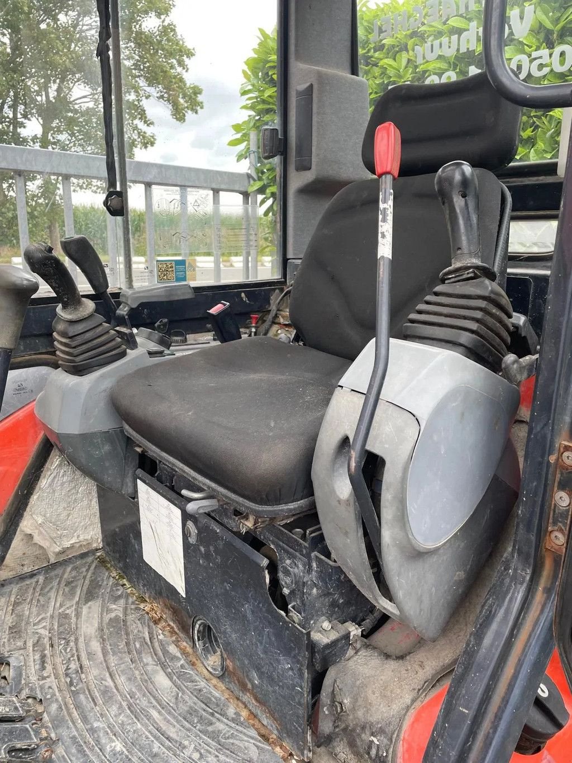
Question: How far is the joystick control lever near [462, 221] from me, looking through this camera? Measure in cm.
Answer: Its depth is about 119.4 centimeters.

Question: how much farther is the black seat cushion near [236, 414] compared to the grey console cover near [422, 479]
Measure in cm.
Answer: It's 30.2 centimeters deeper.

Question: What depth does the camera see point [3, 448] at? Measure in cm.
Answer: Depth: 171.8 centimeters.

Question: Range to the red safety lever near [381, 323]? Measure in cm.
Answer: Roughly 96.2 centimeters from the viewpoint.

Question: Depth to point [442, 387], please. Measure in cm.
Answer: 102.1 centimeters from the camera.

Question: distance camera point [542, 467]
Measure in cm.
Answer: The camera is 97.6 centimeters from point [542, 467].

